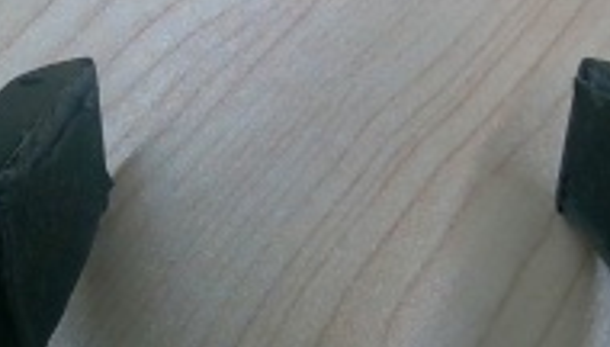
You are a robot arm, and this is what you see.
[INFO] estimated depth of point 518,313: 4.2 in
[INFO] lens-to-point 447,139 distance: 4.5 in
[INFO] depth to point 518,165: 4.3 in
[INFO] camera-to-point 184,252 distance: 4.2 in
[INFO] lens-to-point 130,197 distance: 4.3 in
